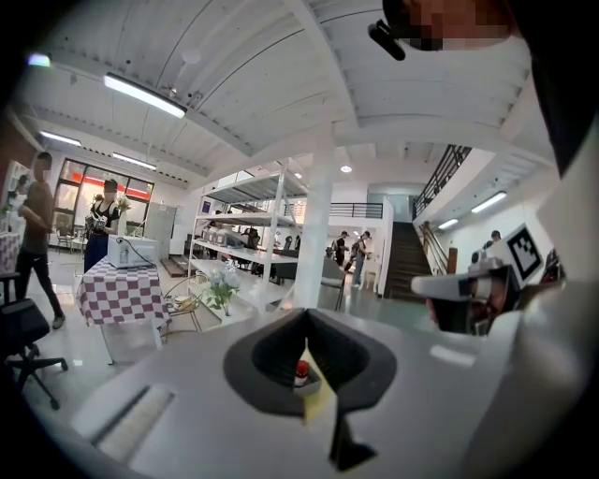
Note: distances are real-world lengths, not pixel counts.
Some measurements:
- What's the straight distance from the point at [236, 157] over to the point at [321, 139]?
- 195.8 centimetres.
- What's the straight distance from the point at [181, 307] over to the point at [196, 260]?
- 159.5 centimetres.
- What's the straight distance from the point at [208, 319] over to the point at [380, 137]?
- 327.1 centimetres.
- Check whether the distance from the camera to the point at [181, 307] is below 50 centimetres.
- No.
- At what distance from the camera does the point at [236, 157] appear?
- 259.2 centimetres.
